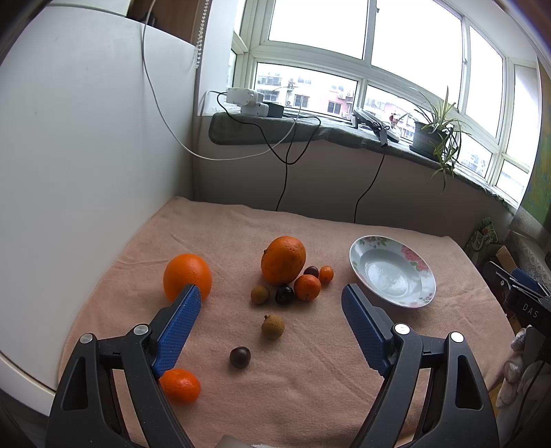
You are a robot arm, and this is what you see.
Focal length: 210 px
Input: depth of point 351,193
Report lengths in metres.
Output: 0.578 metres
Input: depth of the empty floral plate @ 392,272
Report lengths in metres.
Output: 0.339 metres
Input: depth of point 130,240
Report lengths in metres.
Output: 0.315 metres
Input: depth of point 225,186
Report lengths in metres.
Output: 0.594 metres
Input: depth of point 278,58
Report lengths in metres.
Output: 0.926 metres
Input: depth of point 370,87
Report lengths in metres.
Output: 1.008 metres
